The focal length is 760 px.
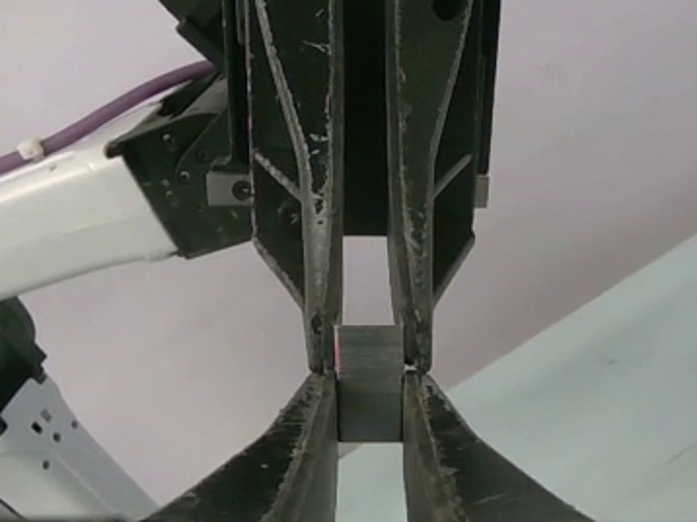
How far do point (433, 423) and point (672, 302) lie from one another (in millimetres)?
687

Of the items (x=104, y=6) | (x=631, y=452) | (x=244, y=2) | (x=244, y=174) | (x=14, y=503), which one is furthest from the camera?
(x=104, y=6)

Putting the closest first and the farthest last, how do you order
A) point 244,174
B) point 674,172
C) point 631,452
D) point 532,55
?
point 244,174, point 631,452, point 532,55, point 674,172

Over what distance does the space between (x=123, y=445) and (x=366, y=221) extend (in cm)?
73.2

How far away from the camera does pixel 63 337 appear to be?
31.40 inches

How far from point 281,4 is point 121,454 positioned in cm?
77.7

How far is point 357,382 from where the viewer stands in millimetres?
142

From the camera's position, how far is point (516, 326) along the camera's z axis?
856 mm

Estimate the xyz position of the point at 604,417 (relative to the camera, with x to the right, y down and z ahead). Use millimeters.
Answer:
(224, 137, 651)

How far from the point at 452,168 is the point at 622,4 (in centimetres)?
63.7

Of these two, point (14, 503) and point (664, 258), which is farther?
point (664, 258)

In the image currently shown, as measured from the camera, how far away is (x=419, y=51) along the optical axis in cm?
17.4

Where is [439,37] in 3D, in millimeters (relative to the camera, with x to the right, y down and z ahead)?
(21, -50, 174)

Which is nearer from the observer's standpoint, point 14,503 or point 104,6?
point 14,503

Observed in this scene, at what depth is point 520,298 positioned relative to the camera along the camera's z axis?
2.768 ft

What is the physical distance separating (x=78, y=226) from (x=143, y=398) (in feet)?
1.71

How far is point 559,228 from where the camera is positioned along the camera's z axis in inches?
32.25

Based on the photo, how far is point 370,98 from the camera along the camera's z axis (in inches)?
7.81

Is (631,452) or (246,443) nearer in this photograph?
(631,452)

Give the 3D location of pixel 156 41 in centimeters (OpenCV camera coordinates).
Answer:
(-16.8, -19.1, 68.2)

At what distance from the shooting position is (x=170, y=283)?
0.79 meters

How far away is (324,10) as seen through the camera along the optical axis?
0.574 ft

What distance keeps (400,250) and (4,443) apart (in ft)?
1.07
